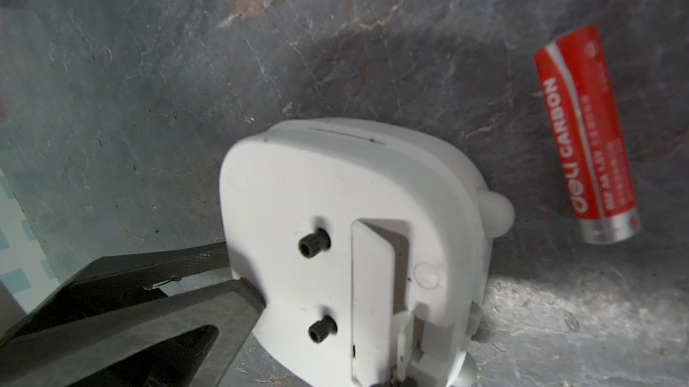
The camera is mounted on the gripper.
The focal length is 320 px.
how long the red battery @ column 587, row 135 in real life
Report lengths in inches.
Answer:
2 inches
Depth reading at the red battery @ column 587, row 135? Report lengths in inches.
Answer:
3 inches
